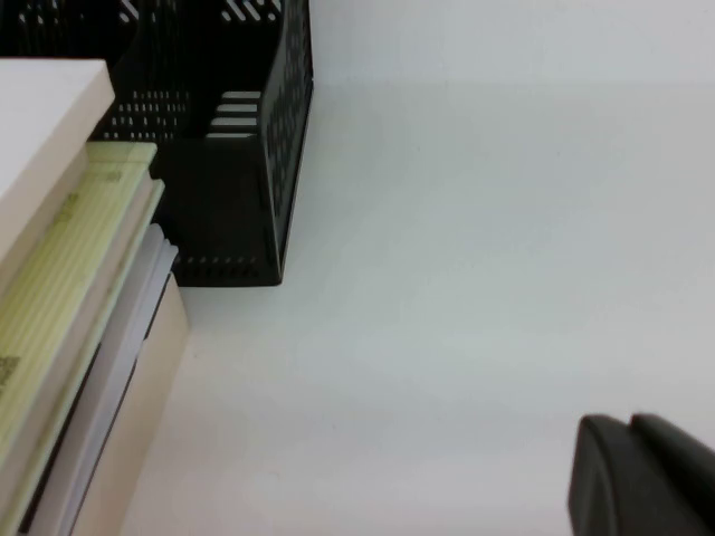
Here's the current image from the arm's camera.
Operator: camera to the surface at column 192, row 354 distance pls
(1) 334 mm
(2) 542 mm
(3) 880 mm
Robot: 1
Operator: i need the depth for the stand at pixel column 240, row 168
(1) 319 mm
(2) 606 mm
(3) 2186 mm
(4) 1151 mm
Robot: 1
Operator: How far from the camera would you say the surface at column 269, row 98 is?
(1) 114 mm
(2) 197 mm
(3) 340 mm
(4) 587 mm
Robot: 3
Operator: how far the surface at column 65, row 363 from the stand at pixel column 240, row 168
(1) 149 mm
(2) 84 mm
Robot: 1
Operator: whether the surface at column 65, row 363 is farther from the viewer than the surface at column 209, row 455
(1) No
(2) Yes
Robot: 1
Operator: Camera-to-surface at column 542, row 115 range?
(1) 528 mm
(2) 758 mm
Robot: 1
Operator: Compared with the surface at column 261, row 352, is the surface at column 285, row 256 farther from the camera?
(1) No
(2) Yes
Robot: 2
